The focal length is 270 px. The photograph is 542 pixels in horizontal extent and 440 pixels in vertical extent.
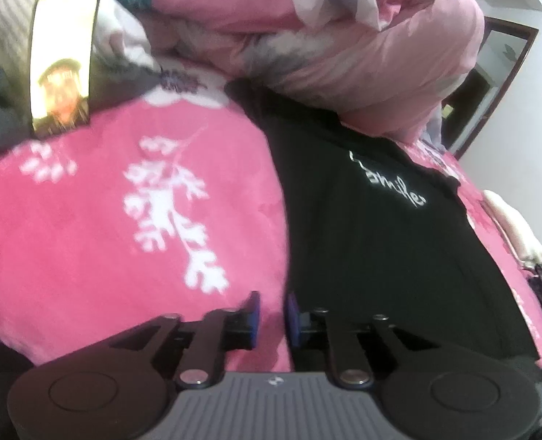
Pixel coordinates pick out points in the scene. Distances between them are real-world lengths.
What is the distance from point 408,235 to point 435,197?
24.9 centimetres

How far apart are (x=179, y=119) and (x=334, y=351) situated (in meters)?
0.320

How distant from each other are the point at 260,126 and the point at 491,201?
82.8 cm

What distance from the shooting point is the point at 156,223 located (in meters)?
0.181

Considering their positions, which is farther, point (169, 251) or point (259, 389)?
point (169, 251)

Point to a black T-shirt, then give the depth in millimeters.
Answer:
[382,246], 278 millimeters

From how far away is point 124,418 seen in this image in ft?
0.132

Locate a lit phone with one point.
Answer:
[63,64]

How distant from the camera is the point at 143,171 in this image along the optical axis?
0.701 ft

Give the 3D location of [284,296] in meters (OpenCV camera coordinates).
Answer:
(0.009, 0.053, 0.184)

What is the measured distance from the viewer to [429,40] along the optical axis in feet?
1.126

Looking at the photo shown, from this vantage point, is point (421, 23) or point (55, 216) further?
point (421, 23)

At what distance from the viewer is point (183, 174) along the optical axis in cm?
23.2

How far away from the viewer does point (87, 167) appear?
0.624ft

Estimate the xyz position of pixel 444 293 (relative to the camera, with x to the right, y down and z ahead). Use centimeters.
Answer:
(20.8, 8.5, 26.8)

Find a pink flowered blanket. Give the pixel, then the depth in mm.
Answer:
(90, 240), 149 mm

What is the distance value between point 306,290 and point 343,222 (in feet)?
0.358

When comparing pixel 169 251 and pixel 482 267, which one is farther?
pixel 482 267

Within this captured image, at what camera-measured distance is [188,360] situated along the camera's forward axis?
0.219ft

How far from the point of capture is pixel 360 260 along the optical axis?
0.806 ft
